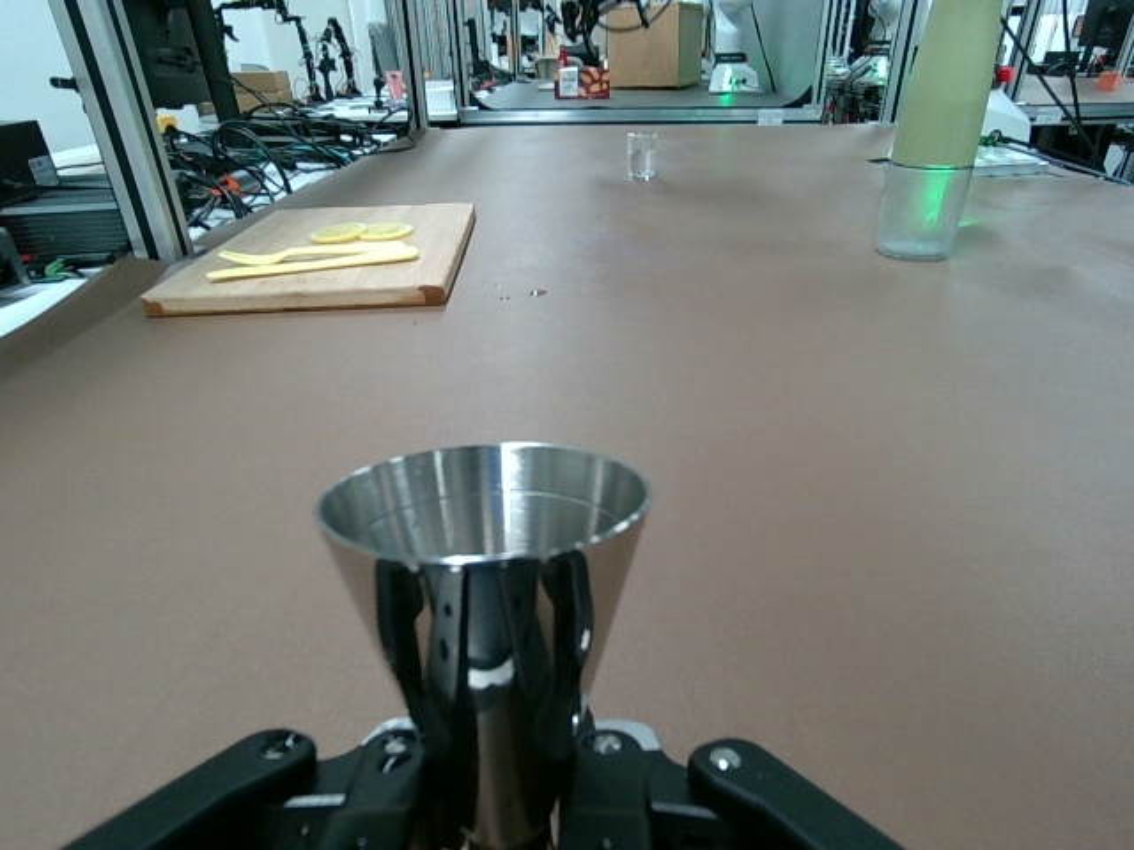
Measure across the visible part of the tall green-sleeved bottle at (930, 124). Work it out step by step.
Physical size ≈ 6.8 cm
Edges: (899, 118), (979, 135)
Size in pixels = √((979 - 899)² + (135 - 118)²) = 82 px
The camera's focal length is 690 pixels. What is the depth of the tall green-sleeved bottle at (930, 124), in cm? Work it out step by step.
Distance from the camera = focal length · physical size / size in pixels = 690 · 6.8 / 82 = 57.2 cm
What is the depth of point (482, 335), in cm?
49.4
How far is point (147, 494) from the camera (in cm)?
32.5
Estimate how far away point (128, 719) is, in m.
0.21
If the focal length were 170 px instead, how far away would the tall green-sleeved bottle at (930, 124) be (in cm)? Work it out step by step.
Distance from the camera = focal length · physical size / size in pixels = 170 · 6.8 / 82 = 14.1 cm
